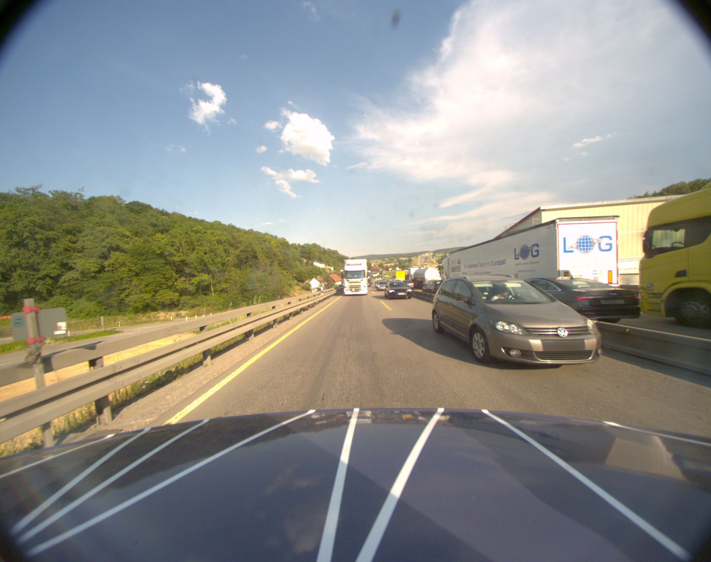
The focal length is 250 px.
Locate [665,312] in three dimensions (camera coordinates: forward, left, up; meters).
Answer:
(7.29, -8.99, -0.83)

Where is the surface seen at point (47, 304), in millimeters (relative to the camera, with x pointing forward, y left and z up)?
(54137, 67181, -4534)

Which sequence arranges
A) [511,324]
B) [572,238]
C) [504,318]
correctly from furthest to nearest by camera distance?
[572,238] > [504,318] > [511,324]

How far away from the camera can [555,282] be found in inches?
432

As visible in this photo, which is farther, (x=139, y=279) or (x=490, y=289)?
(x=139, y=279)

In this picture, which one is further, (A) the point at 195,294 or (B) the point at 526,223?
(A) the point at 195,294

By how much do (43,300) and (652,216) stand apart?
320 feet

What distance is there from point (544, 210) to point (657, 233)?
23.5 m

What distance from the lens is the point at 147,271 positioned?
60.2m

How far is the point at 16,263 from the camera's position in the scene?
5210cm

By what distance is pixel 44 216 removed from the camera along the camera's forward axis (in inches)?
2240

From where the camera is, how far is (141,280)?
6243cm

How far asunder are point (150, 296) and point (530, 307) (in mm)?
75375

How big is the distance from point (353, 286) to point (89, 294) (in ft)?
230

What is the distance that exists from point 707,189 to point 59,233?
3786 inches

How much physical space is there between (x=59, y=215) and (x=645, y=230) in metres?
103

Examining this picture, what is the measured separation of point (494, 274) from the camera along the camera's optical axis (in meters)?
16.1

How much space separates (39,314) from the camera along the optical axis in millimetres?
53184

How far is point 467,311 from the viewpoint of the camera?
5.11 m

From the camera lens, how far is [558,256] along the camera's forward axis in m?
10.6

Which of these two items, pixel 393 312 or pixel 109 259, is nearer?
pixel 393 312

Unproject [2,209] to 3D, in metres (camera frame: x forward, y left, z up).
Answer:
(59.70, 84.86, 17.81)

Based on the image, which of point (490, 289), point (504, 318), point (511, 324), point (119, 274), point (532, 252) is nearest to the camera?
point (511, 324)
